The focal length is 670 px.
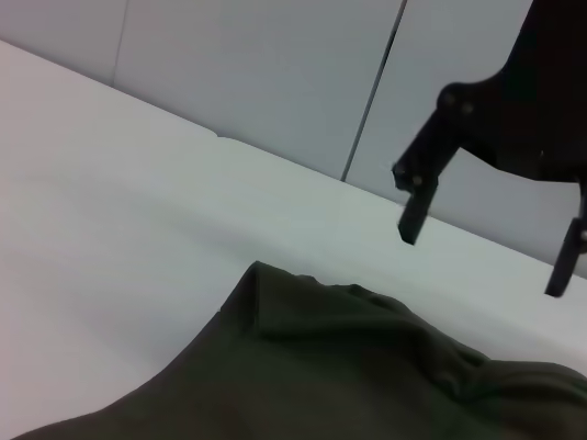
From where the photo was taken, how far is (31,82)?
86.5 cm

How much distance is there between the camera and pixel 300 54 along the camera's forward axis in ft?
2.834

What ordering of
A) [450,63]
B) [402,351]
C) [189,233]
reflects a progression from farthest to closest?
1. [450,63]
2. [189,233]
3. [402,351]

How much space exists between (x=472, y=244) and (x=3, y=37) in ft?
2.450

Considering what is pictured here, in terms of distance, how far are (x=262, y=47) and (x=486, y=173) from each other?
1.077 ft

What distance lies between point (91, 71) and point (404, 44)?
18.08 inches

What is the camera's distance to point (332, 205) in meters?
0.774

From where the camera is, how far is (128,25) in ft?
3.086

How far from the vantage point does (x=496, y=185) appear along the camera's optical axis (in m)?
0.816

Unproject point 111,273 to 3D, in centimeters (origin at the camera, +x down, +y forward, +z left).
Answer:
(3.8, 46.9, 12.8)

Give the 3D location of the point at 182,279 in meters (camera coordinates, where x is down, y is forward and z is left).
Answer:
(0.044, 0.494, 0.082)

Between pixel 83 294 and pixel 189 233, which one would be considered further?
pixel 189 233

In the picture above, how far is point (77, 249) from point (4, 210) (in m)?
0.074

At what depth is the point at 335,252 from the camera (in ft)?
2.092

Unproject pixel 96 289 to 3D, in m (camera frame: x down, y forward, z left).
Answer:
(0.046, 0.445, 0.132)

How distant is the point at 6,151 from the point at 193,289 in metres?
0.262

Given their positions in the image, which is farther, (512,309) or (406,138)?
(406,138)

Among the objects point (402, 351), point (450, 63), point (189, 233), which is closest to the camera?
point (402, 351)

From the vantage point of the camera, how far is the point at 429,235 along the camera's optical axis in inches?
30.67

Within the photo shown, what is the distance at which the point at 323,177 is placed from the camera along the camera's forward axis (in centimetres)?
87.8

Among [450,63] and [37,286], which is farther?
[450,63]

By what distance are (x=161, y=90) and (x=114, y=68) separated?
81mm

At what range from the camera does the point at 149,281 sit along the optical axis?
47.6cm
